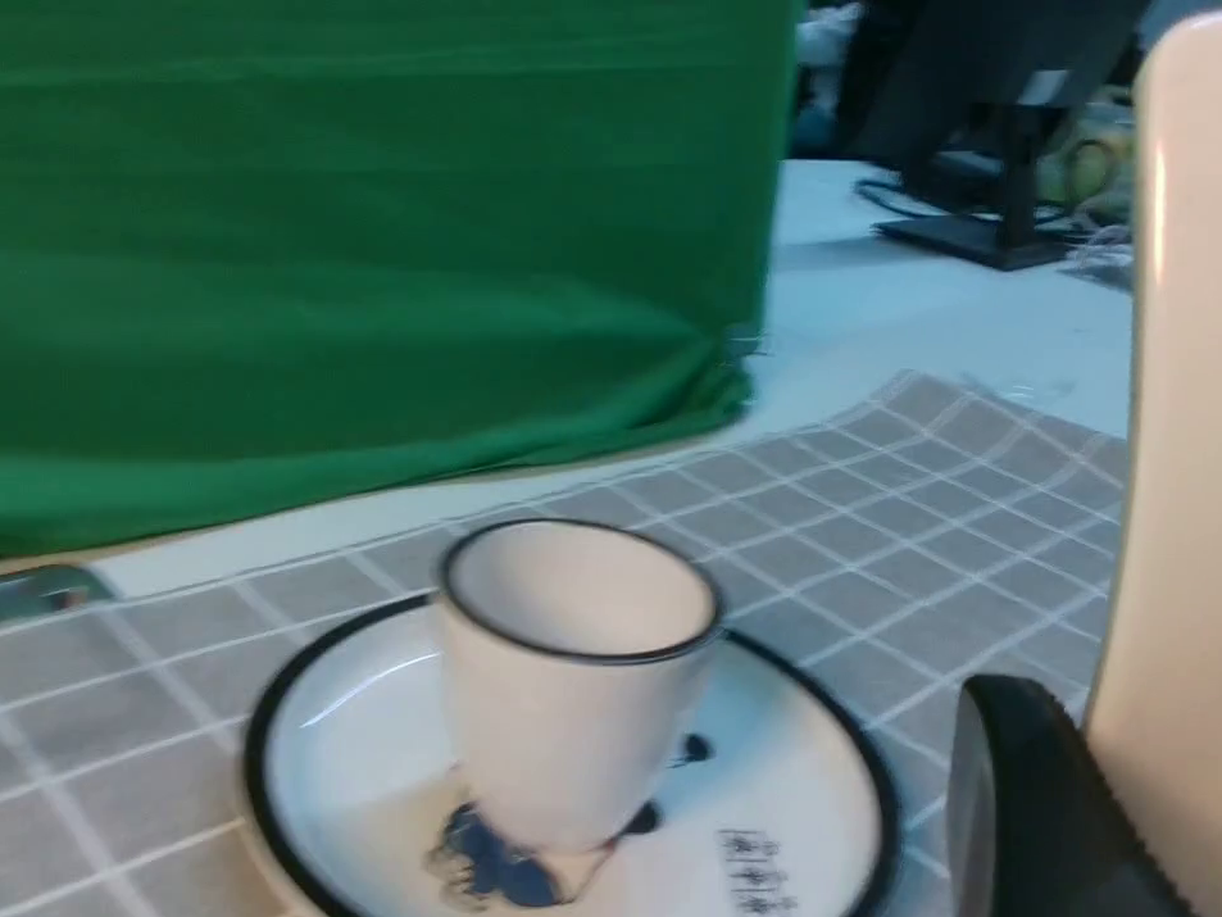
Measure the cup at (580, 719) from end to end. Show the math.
True size: about 9.1 cm
Edges: (580, 522), (580, 850)
Size in the image = 850 - 522 = 328 px
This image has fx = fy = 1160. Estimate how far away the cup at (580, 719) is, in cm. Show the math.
Distance = focal length * true size / size in the image = 1160 * 9.1 / 328 = 32.2 cm
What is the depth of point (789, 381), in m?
0.78
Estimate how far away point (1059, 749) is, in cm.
10.0
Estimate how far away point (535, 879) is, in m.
0.31
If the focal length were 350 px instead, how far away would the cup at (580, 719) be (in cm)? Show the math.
Distance = focal length * true size / size in the image = 350 * 9.1 / 328 = 9.7 cm
